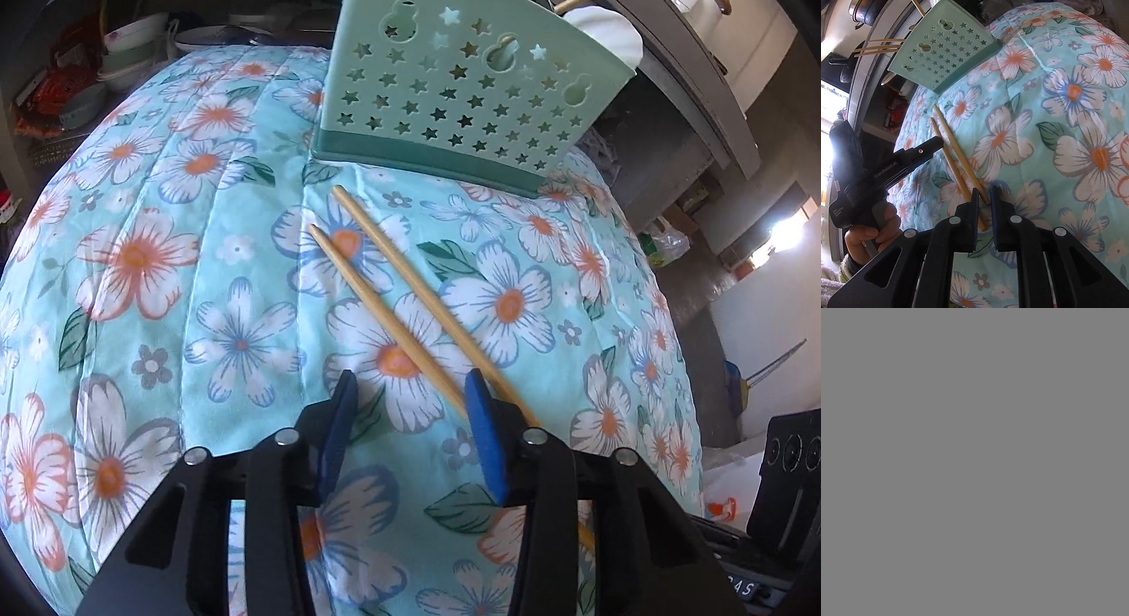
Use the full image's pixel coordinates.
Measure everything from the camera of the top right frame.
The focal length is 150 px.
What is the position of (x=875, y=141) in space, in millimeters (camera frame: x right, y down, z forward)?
(-1110, -140, 1353)

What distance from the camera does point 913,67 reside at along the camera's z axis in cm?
23.1

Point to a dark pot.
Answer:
(864, 12)

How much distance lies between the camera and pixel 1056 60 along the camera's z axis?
0.395 feet

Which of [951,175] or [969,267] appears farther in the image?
[951,175]

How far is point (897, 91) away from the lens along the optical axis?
917mm

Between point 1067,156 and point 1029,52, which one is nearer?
point 1067,156

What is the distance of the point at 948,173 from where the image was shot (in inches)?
6.87

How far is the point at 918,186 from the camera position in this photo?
213 millimetres

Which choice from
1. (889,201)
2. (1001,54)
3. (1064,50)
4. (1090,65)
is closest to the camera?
(1090,65)

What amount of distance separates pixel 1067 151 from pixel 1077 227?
0.186 ft

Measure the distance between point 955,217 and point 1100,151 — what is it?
110mm

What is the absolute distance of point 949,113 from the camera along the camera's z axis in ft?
0.694

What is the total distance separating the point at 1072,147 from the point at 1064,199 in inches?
1.55

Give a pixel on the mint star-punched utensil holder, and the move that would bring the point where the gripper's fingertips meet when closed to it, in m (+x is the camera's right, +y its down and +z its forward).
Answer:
(946,54), offset (-0.061, -0.217, 0.087)

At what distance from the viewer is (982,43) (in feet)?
0.643

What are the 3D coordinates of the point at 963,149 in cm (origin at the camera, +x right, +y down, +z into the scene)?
(-1.3, -0.5, 16.7)

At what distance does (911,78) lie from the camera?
258 mm

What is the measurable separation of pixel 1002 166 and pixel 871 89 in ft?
2.239
